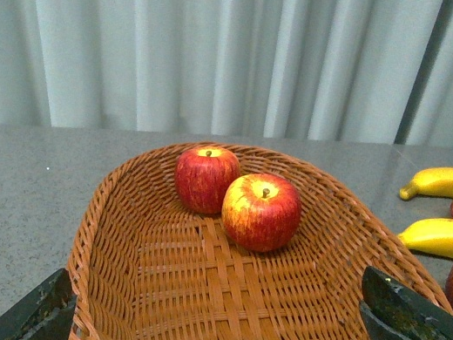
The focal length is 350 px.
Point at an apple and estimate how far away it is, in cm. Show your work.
Location: (261, 207)
Endpoints: (222, 212), (300, 212)
Span in pixels = 300 - 222 = 78 px
Physical span ~ 6.7 cm
Depth = focal length * physical span / span in pixels = 350 * 6.7 / 78 = 30.1 cm
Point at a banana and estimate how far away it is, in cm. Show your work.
Location: (439, 180)
Endpoints: (427, 168), (429, 195)
Span in pixels = sqrt((429 - 427)**2 + (195 - 168)**2) = 27 px
Physical span ~ 3.7 cm
Depth = focal length * physical span / span in pixels = 350 * 3.7 / 27 = 48.0 cm
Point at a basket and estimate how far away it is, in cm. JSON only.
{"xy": [188, 316], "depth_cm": 26.1}
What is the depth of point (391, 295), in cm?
8.6
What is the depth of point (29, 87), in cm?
67.0
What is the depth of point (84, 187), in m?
0.459
